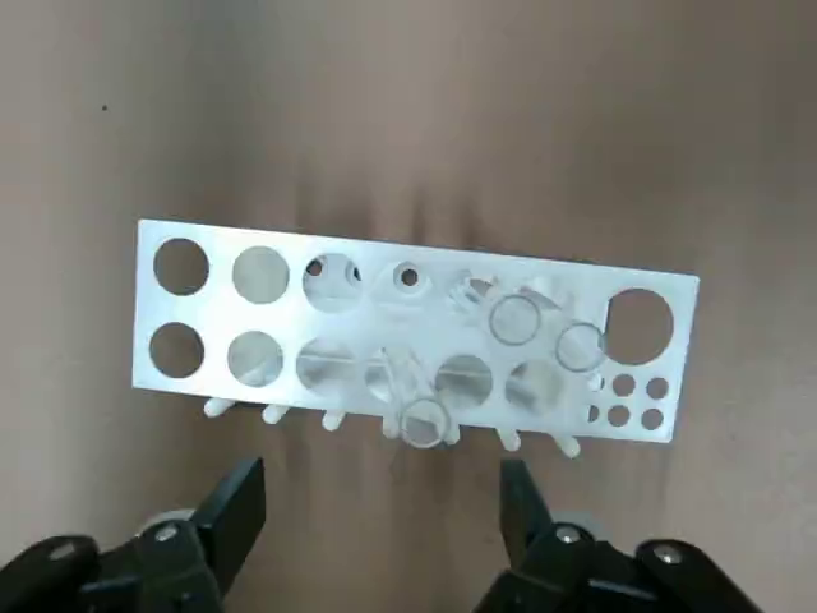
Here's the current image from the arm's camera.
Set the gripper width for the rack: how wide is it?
7.6 cm
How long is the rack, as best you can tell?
22.0 cm
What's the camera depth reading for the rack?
19.6 cm
